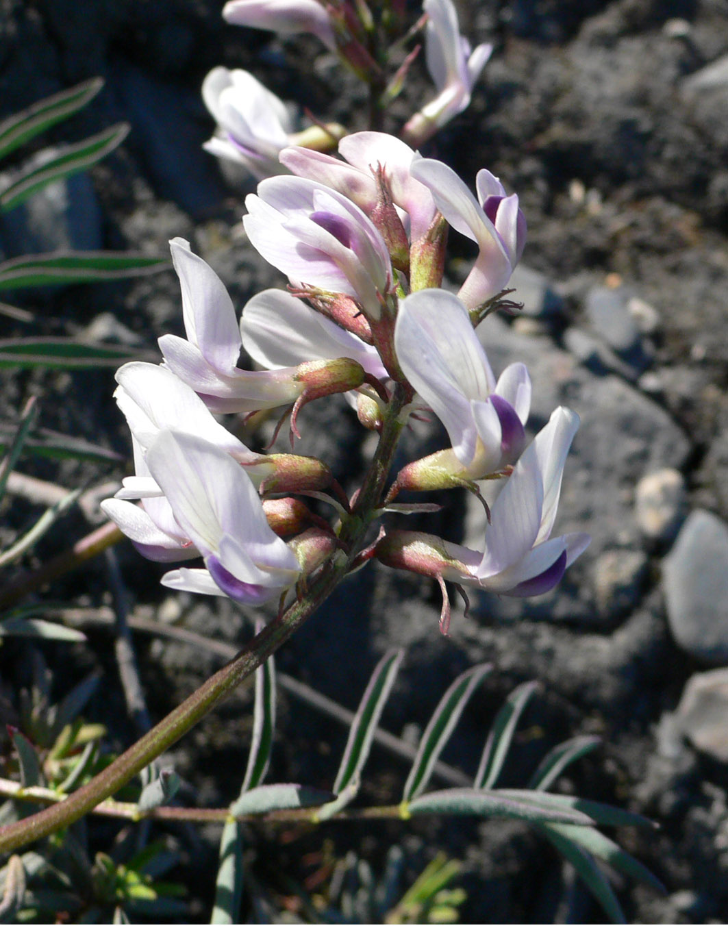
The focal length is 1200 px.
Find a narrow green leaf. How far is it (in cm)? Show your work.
Location: (492, 807)
Endpoints: (403, 805), (590, 818)
Size in the image = √((590 - 403)² + (818 - 805)²) = 187 px
Real size ≈ 2.1 cm
Depth = focal length × real size / size in the image = 1200 × 2.1 / 187 = 13.5 cm
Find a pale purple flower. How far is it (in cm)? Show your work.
Location: (461, 383)
Endpoints: (411, 294), (507, 463)
Size in the image = √((507 - 411)² + (463 - 294)²) = 194 px
Real size ≈ 1.8 cm
Depth = focal length × real size / size in the image = 1200 × 1.8 / 194 = 11.1 cm
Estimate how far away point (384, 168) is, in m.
0.121
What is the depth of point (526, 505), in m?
0.110
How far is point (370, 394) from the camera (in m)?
0.122
